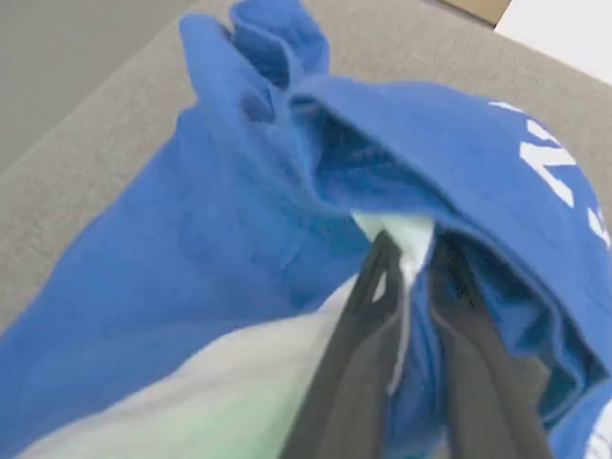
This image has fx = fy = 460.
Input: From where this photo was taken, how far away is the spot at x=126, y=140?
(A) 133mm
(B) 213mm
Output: (B) 213mm
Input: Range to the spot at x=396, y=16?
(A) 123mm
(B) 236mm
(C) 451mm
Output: (B) 236mm
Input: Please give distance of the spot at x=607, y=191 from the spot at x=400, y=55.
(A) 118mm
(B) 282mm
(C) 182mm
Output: (A) 118mm
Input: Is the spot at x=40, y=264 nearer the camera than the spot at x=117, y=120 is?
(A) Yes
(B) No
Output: (A) Yes
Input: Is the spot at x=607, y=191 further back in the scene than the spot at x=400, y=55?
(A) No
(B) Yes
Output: (A) No
